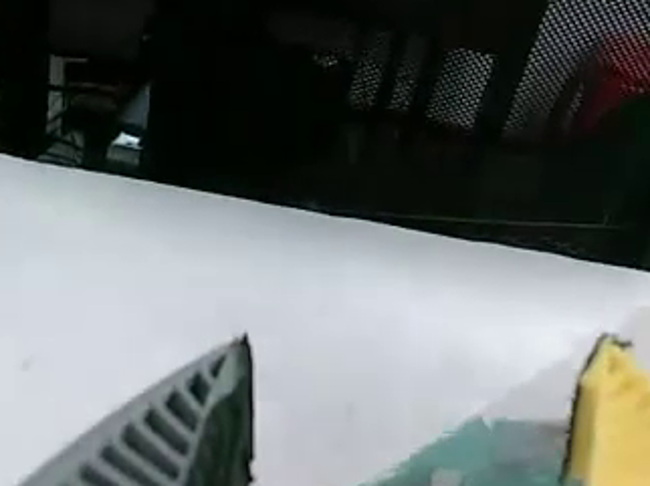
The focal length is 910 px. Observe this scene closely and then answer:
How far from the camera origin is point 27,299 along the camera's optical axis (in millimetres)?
400

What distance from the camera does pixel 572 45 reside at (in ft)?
1.927

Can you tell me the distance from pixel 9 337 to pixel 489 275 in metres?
0.251

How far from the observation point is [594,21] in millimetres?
569

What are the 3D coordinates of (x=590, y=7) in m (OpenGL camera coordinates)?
(0.165, 0.147, -0.561)

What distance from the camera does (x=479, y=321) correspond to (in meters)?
0.462

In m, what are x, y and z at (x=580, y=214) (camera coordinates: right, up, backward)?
(0.191, 0.021, -0.685)

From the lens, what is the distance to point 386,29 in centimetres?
58.1

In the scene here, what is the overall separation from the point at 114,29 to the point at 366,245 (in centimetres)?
102.4

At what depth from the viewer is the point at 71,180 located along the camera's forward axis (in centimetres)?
48.4

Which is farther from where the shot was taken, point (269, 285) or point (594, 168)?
point (594, 168)

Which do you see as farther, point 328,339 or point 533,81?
point 533,81

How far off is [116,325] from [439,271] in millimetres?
179

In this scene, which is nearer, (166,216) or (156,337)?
(156,337)

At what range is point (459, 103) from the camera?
24.72 inches

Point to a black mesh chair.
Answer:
[475,55]

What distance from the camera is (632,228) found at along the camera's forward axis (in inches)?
27.11

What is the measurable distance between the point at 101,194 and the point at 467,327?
20.1 cm
